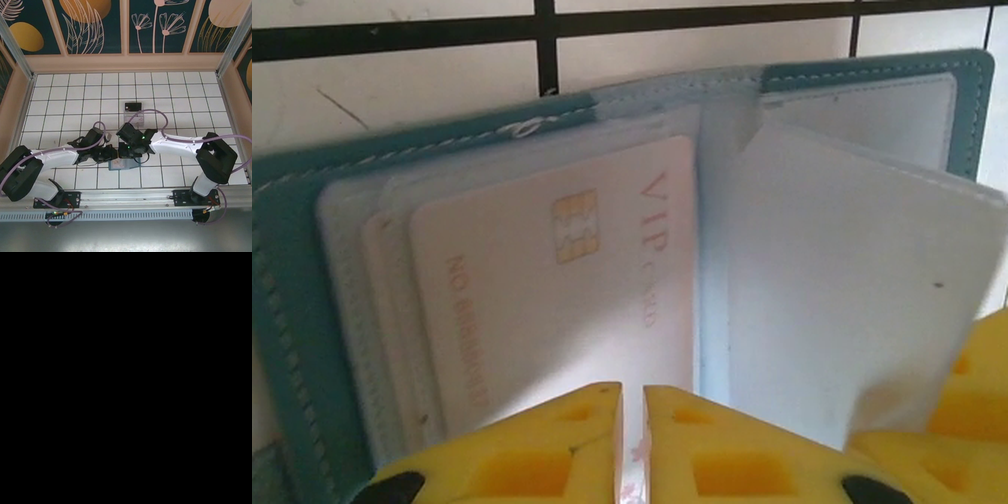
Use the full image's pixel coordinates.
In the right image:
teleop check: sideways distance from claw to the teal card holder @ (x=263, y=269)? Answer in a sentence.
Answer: The lateral shift required before the jaws line up with the teal card holder @ (x=263, y=269) is 48mm left.
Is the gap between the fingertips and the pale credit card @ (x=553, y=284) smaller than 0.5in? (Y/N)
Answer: N
